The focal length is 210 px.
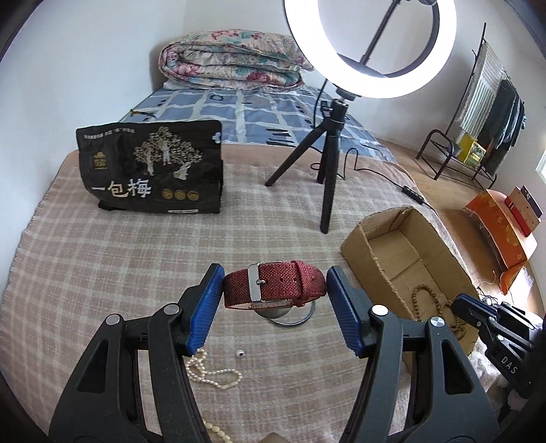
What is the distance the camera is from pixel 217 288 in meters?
0.104

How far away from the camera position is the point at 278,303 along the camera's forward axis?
9.9cm

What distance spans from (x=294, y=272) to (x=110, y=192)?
1.001 feet

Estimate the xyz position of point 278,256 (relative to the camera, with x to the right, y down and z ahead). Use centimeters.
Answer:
(0.7, 5.7, 28.6)

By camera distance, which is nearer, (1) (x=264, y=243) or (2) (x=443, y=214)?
(1) (x=264, y=243)

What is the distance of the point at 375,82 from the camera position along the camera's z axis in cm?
20.7

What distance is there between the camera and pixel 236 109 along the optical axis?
2.241 feet

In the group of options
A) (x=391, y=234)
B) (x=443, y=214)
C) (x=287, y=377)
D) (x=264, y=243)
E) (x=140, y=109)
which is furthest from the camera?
(x=443, y=214)

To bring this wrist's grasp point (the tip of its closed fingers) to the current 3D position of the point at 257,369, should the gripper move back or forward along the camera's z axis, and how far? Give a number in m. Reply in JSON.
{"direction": "forward", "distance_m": 0.048}

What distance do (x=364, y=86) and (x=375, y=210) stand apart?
25.6 cm

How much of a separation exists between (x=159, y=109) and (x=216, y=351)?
0.788 m

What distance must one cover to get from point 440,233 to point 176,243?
0.547 meters

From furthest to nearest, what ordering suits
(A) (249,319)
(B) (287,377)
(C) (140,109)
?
(C) (140,109) > (A) (249,319) > (B) (287,377)

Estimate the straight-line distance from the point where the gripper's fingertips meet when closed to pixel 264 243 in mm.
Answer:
166

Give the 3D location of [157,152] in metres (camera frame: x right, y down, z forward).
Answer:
(-0.150, -0.080, 0.235)

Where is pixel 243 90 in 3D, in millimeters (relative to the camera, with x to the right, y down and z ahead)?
(-147, -601, 887)

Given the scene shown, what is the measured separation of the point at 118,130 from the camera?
20.5 centimetres

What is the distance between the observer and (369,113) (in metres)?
1.534

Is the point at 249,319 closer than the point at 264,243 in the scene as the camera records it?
Yes

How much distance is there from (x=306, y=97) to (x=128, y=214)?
1038 mm

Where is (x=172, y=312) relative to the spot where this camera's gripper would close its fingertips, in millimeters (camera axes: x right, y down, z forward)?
(-41, 5, -59)

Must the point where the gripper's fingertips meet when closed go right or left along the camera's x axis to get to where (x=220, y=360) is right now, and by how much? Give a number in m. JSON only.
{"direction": "left", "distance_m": 0.055}

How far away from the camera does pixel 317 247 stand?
30.8 cm

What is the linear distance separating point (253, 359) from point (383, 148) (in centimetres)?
78.7

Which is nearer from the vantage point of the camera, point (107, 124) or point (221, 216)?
point (107, 124)

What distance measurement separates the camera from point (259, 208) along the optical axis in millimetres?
343

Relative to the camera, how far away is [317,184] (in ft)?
1.387
